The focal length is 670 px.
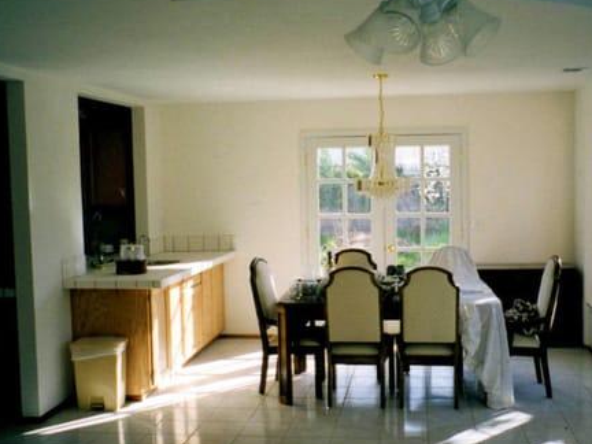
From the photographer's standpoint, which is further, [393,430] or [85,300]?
[85,300]

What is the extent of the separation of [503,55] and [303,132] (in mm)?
2846

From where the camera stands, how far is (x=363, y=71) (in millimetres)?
5028

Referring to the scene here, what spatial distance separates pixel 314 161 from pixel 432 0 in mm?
4987

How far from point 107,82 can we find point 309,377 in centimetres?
293

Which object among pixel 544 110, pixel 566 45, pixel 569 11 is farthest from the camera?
pixel 544 110

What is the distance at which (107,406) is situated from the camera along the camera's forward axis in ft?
16.4

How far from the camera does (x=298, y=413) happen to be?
189 inches

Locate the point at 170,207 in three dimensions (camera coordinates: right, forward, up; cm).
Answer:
(-134, 722, 15)

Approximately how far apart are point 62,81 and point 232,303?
2.98 metres

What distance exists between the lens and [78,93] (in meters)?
5.53

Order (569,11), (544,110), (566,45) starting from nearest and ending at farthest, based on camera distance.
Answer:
1. (569,11)
2. (566,45)
3. (544,110)

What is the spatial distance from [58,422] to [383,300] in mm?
2472

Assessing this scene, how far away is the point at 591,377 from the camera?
17.7 ft

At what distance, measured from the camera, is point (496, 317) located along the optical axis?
4771mm

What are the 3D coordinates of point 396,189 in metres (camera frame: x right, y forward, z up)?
(0.88, 5.83, 0.28)

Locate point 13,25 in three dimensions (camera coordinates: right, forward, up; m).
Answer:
(-1.39, 3.36, 0.97)

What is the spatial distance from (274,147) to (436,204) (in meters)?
1.77

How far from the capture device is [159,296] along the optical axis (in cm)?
538

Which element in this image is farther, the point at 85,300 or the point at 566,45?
the point at 85,300

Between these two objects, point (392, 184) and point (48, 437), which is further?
point (392, 184)

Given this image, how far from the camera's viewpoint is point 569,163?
6513mm

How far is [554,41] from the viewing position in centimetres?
396
